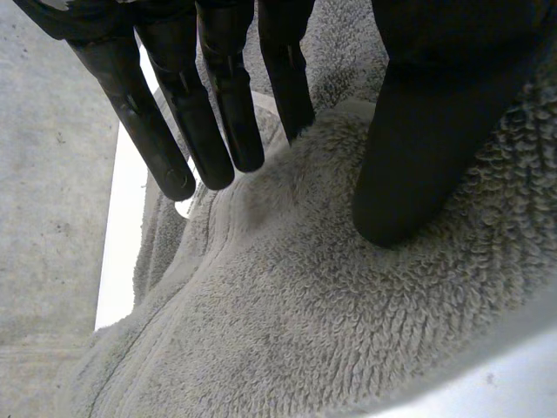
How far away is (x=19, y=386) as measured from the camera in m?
0.468

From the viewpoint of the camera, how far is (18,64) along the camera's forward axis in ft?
2.395

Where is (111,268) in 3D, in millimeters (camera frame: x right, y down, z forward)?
(-279, 95, 566)

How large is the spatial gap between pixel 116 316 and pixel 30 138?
0.420 metres

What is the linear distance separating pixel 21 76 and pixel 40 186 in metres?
0.283

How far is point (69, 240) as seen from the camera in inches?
23.79

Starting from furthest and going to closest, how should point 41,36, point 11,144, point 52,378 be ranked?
point 41,36, point 11,144, point 52,378

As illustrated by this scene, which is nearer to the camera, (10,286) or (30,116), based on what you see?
(10,286)

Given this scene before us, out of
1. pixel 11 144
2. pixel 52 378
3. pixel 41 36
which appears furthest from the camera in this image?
pixel 41 36

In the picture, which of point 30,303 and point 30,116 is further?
point 30,116

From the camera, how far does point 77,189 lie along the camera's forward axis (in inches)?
26.10

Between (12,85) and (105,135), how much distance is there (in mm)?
191

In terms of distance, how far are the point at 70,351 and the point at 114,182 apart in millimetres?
327

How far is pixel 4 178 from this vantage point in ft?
1.948

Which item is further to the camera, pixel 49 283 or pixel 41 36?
pixel 41 36

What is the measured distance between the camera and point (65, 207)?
2.070 feet

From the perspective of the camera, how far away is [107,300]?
1.788ft

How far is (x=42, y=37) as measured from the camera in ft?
2.650

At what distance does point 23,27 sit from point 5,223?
52.6cm

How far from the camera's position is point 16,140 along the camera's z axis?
2.104 ft

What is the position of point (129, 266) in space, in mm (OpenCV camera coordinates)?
(-220, 81, 500)

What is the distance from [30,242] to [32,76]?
0.405 m

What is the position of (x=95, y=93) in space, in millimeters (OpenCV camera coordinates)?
(-443, -285, 815)
